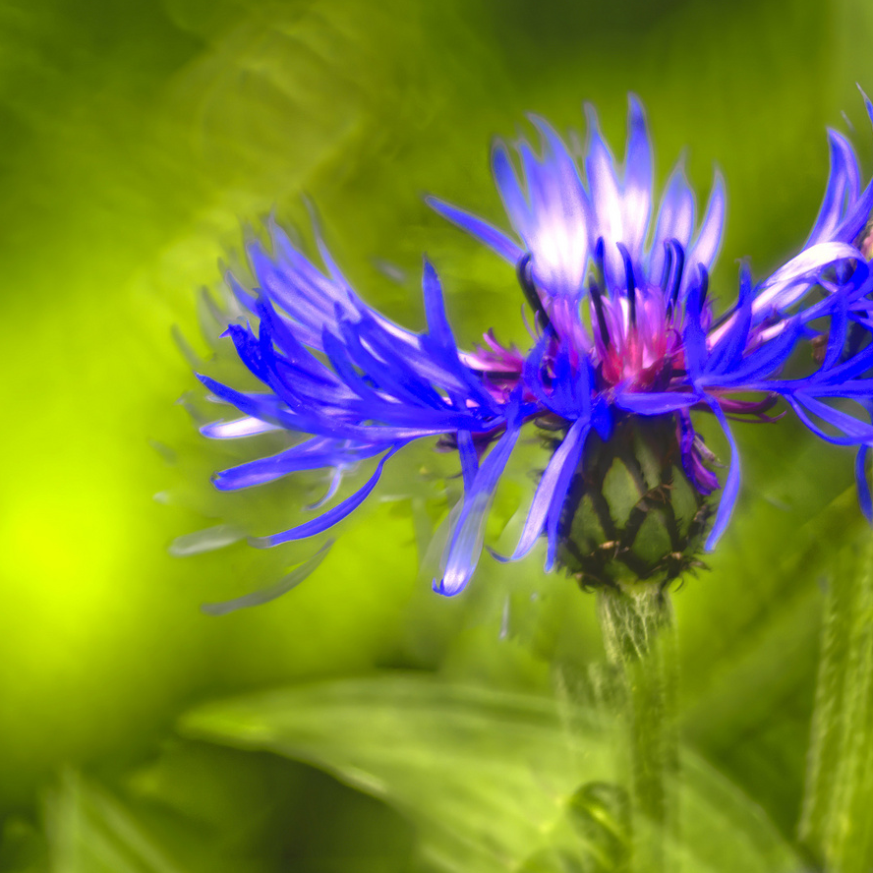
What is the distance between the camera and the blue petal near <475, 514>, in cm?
Approximately 10 cm.
